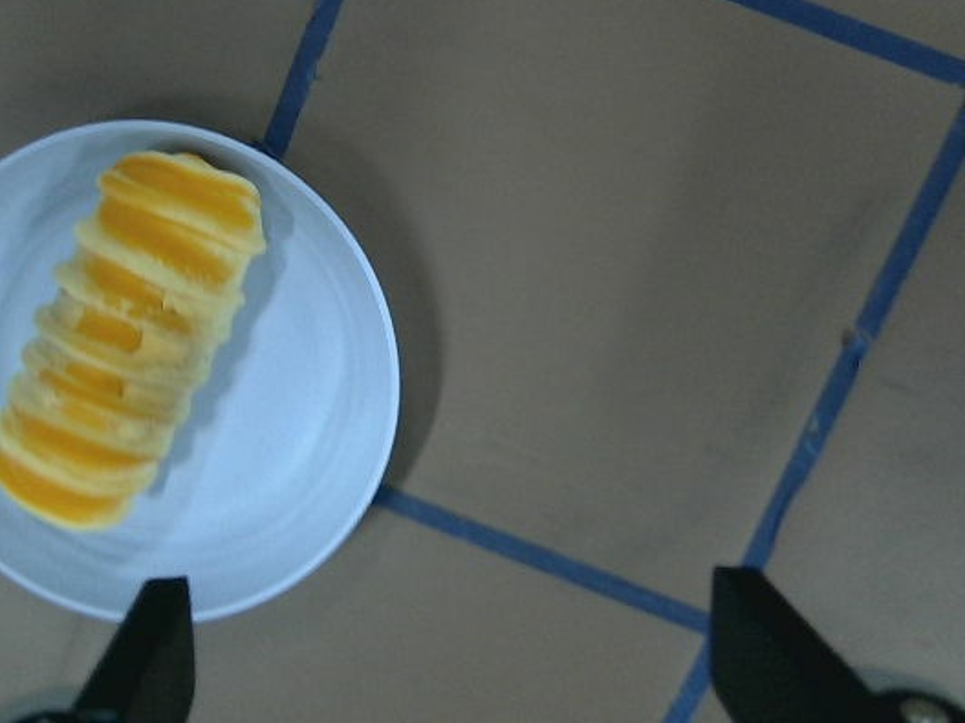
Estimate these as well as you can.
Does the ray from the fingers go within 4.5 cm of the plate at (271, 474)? No
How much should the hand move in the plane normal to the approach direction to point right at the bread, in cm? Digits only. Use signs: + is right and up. -10.7, 1.4
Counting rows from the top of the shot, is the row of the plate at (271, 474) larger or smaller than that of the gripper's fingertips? Smaller
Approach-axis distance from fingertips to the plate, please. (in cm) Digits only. 18.5
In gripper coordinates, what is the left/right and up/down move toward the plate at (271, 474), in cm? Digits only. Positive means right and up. -5.8, -4.1
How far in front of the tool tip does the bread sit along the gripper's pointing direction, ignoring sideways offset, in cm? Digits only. 14.5
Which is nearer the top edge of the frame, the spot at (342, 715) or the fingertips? The fingertips
